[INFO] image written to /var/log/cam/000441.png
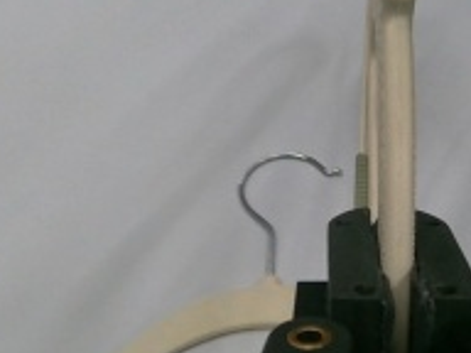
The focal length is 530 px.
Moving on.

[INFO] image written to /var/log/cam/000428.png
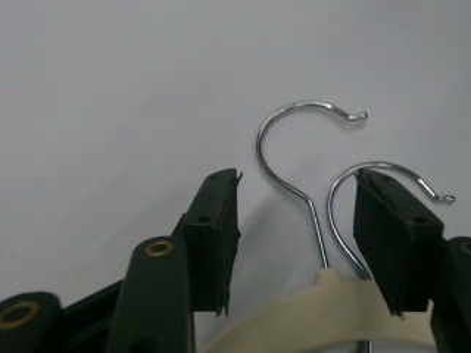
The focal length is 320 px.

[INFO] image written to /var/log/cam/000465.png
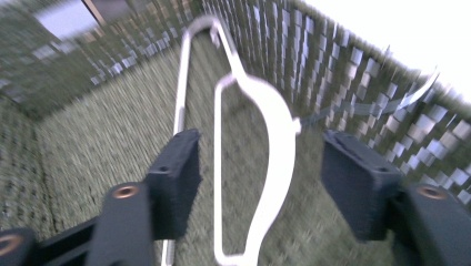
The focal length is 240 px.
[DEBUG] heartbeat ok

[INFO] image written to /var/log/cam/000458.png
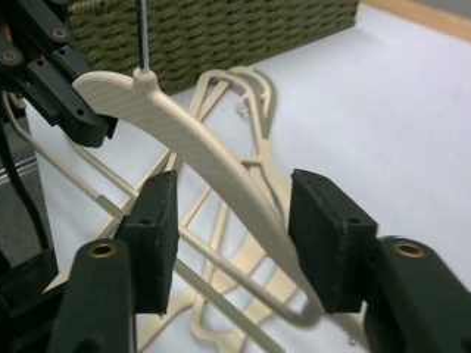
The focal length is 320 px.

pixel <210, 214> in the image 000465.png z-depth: 0.212 m
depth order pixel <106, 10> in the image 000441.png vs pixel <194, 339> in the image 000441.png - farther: Pixel <106, 10> in the image 000441.png
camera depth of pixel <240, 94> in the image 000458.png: 0.361 m
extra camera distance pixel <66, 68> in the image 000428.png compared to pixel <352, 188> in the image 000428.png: 0.042 m
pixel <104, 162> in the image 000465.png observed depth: 0.250 m
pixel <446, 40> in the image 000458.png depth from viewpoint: 0.407 m
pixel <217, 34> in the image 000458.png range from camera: 0.350 m
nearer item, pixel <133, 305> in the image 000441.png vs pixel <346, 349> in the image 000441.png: Pixel <346, 349> in the image 000441.png
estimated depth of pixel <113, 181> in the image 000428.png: 0.140 m
